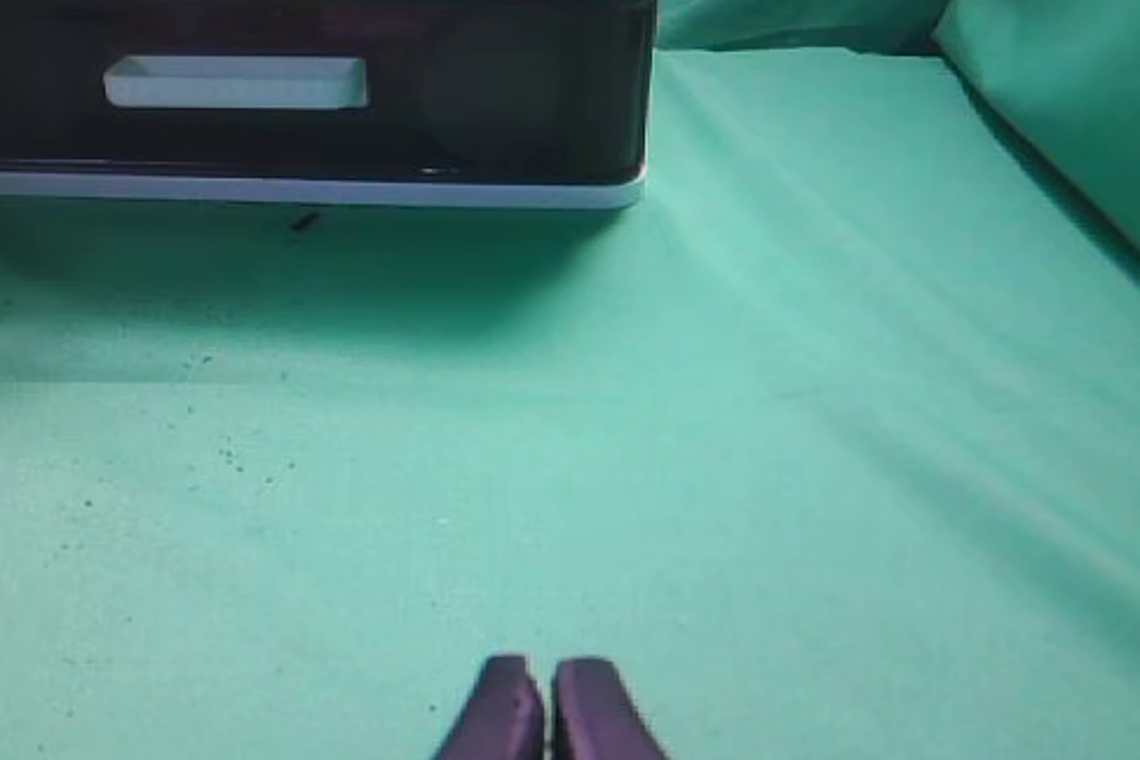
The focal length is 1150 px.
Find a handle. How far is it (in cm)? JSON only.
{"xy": [139, 83], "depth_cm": 36.6}
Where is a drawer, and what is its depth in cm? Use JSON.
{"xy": [87, 78], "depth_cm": 37.2}
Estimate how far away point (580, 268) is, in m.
0.378
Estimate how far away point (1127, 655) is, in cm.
25.5
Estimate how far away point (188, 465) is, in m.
0.301
